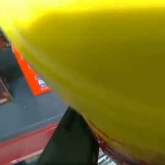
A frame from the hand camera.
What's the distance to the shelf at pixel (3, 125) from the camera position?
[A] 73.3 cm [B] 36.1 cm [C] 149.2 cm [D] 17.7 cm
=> B
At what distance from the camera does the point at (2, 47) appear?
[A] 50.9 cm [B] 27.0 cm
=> A
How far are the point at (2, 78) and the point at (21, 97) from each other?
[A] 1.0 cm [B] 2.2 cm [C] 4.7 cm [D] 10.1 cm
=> C
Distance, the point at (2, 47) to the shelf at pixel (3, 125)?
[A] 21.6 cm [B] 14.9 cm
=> A
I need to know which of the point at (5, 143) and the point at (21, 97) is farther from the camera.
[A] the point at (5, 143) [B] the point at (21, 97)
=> B
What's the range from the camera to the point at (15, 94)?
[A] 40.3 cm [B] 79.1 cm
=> A
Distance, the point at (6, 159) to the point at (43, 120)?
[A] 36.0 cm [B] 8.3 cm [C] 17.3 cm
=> B
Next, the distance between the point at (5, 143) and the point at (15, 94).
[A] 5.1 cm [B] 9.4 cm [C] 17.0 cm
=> B
